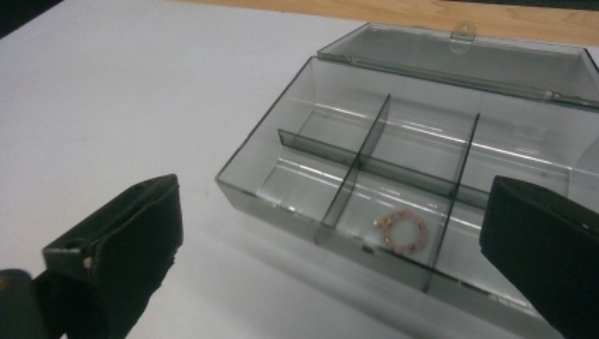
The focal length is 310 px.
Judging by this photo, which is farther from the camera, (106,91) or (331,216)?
(106,91)

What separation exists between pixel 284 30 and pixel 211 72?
3.80 inches

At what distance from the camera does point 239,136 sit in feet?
0.833

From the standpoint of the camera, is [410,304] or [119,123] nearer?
[410,304]

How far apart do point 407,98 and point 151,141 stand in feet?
0.697

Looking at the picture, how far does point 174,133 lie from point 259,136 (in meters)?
0.111

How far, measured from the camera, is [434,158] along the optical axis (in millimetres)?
210

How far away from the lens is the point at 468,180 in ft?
0.647

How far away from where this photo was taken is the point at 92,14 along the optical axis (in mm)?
448

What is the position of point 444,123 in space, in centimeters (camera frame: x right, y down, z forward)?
(10.3, -3.3, 21.5)

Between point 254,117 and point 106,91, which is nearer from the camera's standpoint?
point 254,117

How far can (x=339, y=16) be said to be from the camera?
34.9cm

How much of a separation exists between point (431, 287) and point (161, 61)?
1.122ft

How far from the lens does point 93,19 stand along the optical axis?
17.24 inches

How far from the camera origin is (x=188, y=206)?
0.220 metres

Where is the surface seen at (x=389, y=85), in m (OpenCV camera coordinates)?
(0.065, -0.061, 0.219)

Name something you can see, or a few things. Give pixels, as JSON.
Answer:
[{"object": "small pink bead ring", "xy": [403, 229]}]

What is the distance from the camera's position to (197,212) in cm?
21.5
